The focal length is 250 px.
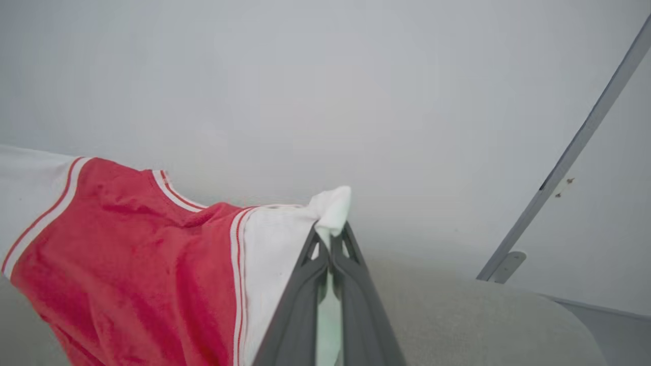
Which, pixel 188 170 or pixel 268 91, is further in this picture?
pixel 188 170

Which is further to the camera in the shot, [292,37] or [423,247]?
[423,247]

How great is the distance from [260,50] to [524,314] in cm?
59.5

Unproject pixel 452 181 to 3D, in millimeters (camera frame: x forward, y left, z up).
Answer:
(491, -251, 3)

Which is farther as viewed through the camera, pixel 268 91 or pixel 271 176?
pixel 271 176

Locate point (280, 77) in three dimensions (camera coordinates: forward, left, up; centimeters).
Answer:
(43.7, 7.6, 18.5)

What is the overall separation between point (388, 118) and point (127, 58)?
0.520 m

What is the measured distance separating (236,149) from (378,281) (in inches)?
15.94

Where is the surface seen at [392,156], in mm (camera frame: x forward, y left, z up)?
(488, -131, 51)

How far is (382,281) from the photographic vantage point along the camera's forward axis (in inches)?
16.38

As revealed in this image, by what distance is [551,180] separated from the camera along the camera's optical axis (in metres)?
0.462

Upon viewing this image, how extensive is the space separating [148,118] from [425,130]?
59.8cm

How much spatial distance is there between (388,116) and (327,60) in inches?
5.48

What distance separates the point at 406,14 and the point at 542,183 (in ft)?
1.322

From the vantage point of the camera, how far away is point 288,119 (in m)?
0.489

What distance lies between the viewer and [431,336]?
1.144ft

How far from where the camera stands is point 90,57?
1.643ft

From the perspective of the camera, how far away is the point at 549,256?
1.933ft

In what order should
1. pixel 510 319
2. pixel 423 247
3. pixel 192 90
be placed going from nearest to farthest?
pixel 510 319 → pixel 192 90 → pixel 423 247

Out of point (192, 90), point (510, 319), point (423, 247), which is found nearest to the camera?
point (510, 319)

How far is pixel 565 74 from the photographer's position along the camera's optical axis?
1.108 feet

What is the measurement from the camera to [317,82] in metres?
0.430

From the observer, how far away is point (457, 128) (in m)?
0.423
